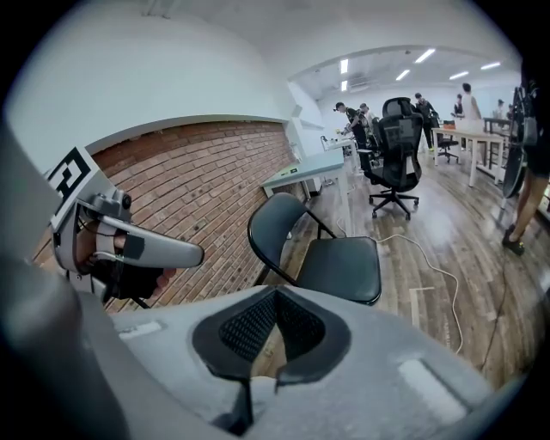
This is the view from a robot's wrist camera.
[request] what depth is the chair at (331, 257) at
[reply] 25.5in.
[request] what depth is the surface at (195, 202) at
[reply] 29.1in.
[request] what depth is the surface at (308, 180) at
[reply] 90.7in.
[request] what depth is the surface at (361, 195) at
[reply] 70.4in.
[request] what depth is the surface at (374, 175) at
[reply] 45.1in.
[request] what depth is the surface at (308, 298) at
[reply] 3.3in.
